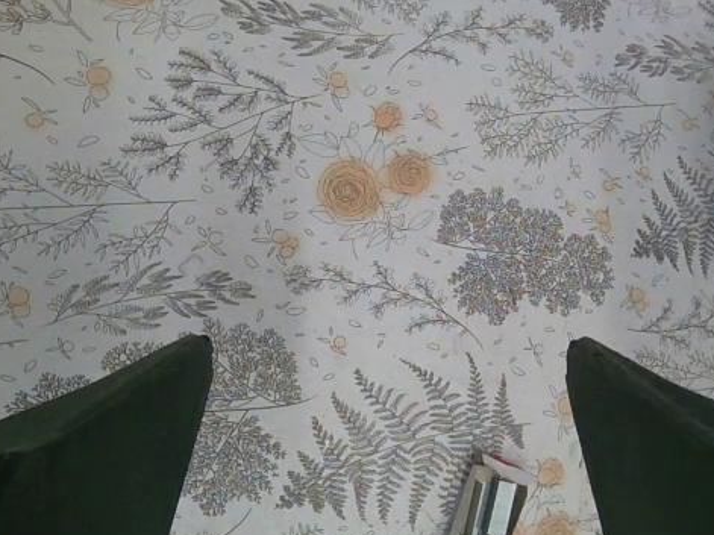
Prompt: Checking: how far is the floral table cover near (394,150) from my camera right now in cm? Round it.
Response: 38cm

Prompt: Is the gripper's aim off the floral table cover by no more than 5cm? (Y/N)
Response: N

